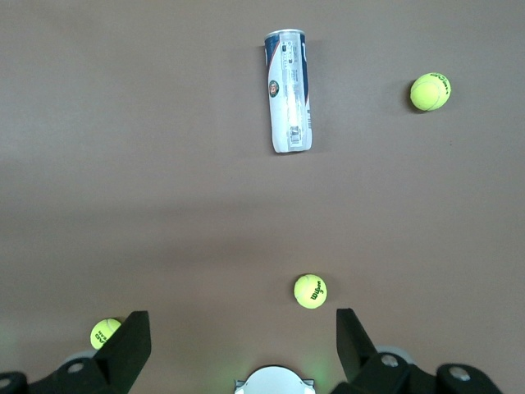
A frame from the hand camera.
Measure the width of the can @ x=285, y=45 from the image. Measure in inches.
approx. 2.8in
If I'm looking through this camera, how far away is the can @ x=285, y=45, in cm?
approx. 55.2cm
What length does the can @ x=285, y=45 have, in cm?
approx. 21.0cm
